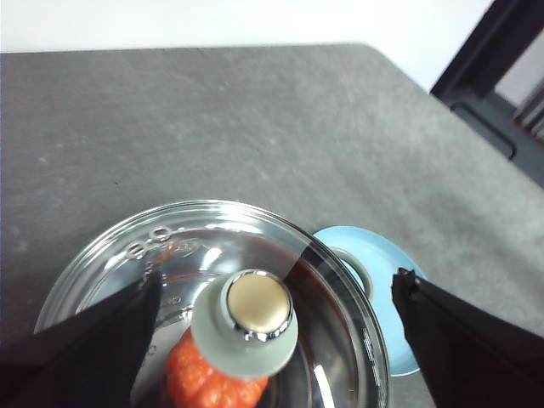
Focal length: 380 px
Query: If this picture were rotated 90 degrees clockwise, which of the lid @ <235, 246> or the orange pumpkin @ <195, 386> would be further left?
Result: the orange pumpkin
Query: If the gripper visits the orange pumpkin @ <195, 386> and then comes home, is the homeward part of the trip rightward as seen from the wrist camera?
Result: yes
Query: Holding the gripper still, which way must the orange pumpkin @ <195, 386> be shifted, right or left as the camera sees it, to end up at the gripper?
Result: right
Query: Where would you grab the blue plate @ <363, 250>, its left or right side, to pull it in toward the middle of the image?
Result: left
